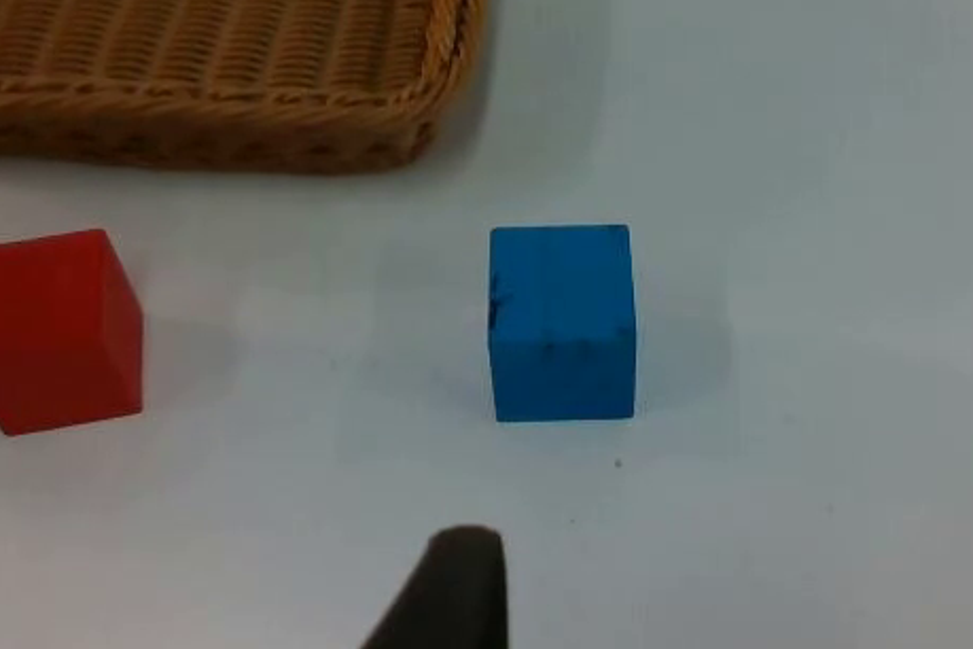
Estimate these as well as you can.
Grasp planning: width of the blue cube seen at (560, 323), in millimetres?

The blue cube seen at (560, 323): about 49 mm.

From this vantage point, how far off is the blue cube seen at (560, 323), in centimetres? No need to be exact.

The camera is 42 cm from the blue cube seen at (560, 323).

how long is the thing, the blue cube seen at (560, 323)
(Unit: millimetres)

About 69 mm, I think.

